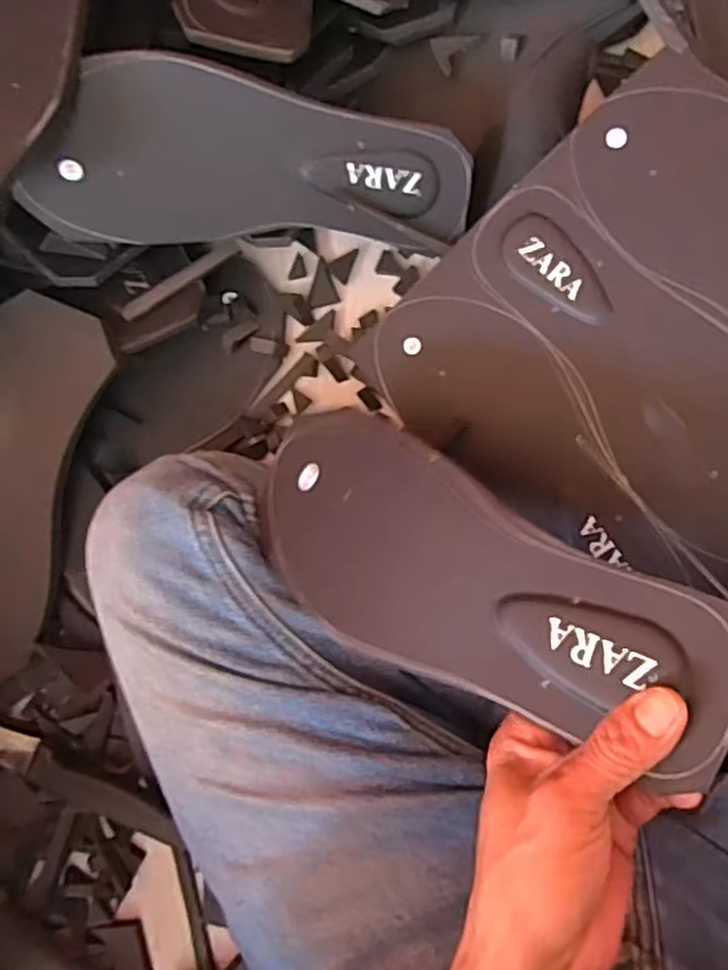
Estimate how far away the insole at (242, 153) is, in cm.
41.6
